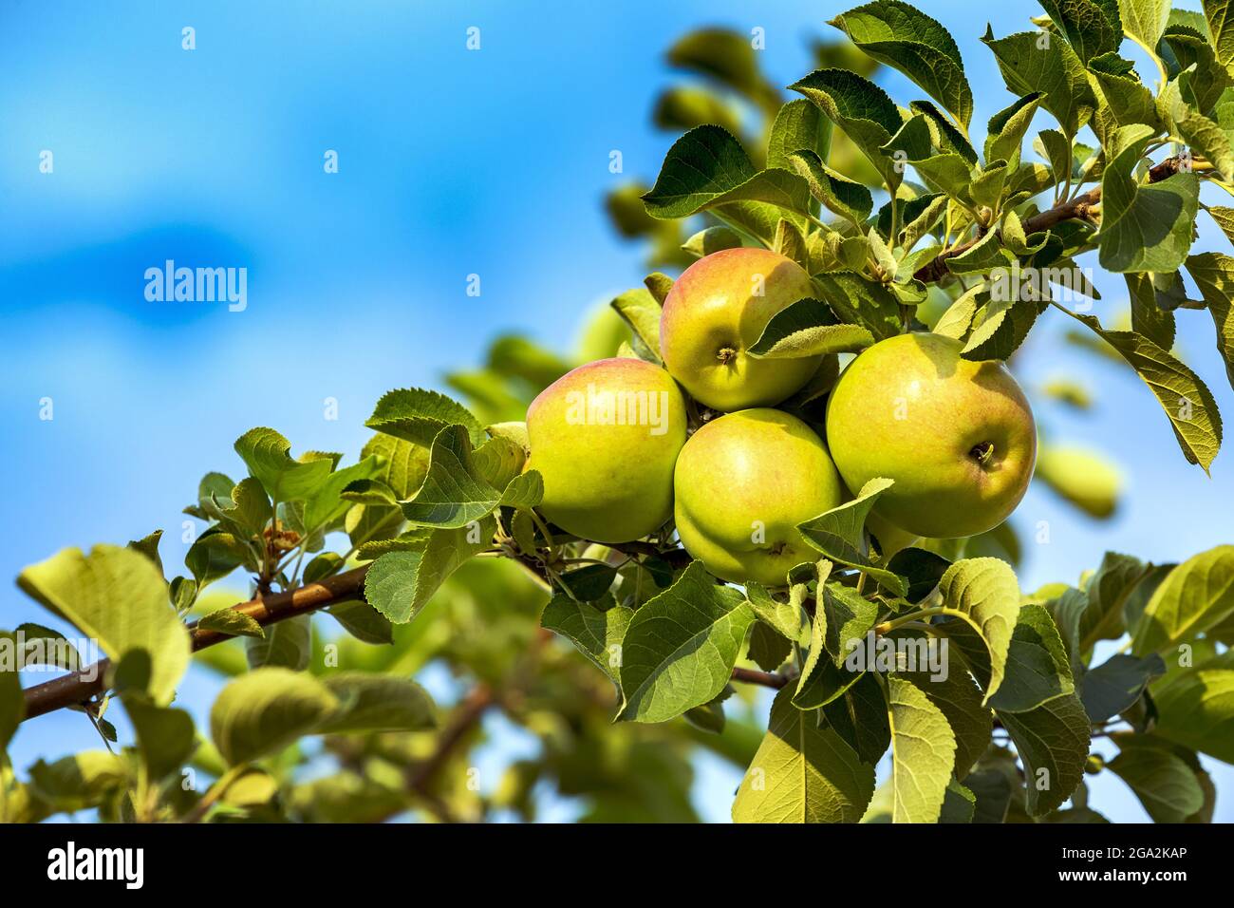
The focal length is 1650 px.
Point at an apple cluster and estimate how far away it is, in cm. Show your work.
Location: (768, 447)
Edge pixels: (527, 428), (1035, 436)
Size in pixels = sqrt((1035 - 527)^2 + (436 - 428)^2) = 508 px
Physical size: about 17.5 cm
Distance from the camera = focal length * physical size / size in pixels = 1650 * 17.5 / 508 = 56.8 cm
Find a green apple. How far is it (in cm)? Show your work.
Location: (933, 435)
Edge pixels: (847, 368), (1017, 501)
Size in pixels = sqrt((1017 - 847)^2 + (501 - 368)^2) = 216 px
Physical size: about 7.3 cm
Distance from the camera = focal length * physical size / size in pixels = 1650 * 7.3 / 216 = 55.8 cm
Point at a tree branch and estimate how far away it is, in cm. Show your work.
Location: (202, 636)
Edge pixels: (28, 706), (368, 567)
Size in pixels = sqrt((368 - 28)^2 + (706 - 567)^2) = 367 px
Physical size: about 13.7 cm
Distance from the camera = focal length * physical size / size in pixels = 1650 * 13.7 / 367 = 61.6 cm
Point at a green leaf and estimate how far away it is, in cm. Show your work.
Location: (115, 608)
Edge pixels: (48, 558), (188, 664)
Size in pixels = sqrt((188 - 48)^2 + (664 - 558)^2) = 176 px
Physical size: about 5.0 cm
Distance from the camera = focal length * physical size / size in pixels = 1650 * 5.0 / 176 = 46.9 cm
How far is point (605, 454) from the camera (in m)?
0.57
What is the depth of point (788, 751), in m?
0.57
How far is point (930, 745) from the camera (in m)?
0.54
